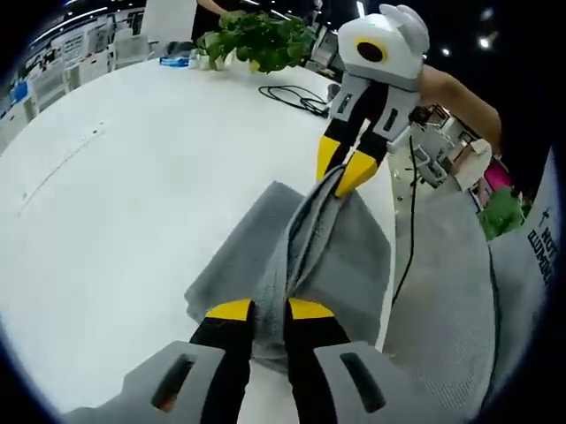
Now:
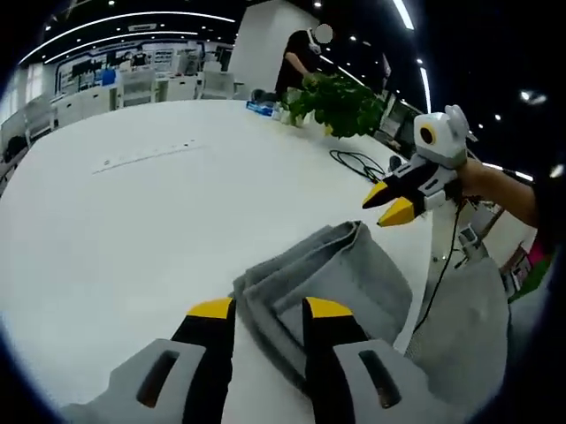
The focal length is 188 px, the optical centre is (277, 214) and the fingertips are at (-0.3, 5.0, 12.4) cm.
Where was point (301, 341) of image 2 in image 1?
[282, 339]
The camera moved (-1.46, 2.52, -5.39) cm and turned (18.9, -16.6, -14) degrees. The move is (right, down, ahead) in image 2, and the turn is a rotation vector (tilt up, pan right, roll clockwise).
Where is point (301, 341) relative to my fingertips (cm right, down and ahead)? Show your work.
In image 1: (282, 339)
Lens distortion: significant, but it mostly cancels in the depth
With the camera's turn undone = (282, 339) rotated by (-18.9, 16.6, 14) degrees = (297, 470)
Shift in y = 470 - 341 = 129 px
Pixels from centre = 470 - 214 = 256 px
Depth = (focal length × move down - pixels from centre × move ahead) / shift = (188 × 2.52 - 256 × (-5.39)) / 129 = (473.76 - (-1379.84)) / 129 = 1853.6 / 129 = 14.4 cm
Right of the camera ≈ 2.2 cm
Down from the camera ≈ 11.7 cm
Offset = (right, down, depth) - fingertips = (2.2, 11.7, 14.4) - (-0.3, 5.0, 12.4) = (2.5, 6.7, 2.0) cm
Between the fingers? no
